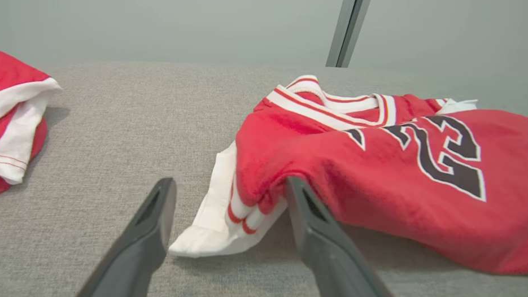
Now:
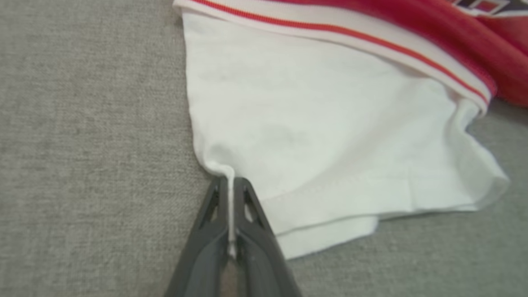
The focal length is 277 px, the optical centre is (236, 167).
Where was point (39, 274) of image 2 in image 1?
out of view
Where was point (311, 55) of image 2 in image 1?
hidden
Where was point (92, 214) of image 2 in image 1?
out of view
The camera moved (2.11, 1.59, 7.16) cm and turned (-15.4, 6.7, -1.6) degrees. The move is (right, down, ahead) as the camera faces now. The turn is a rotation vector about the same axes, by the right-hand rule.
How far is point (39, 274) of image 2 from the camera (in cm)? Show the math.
Same point in image 1: out of view, so can't triangulate
Estimated depth ≈ 7.5 cm
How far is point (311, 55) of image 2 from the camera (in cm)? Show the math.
Same point in image 1: hidden, so can't triangulate
Estimated depth ≈ 13.2 cm
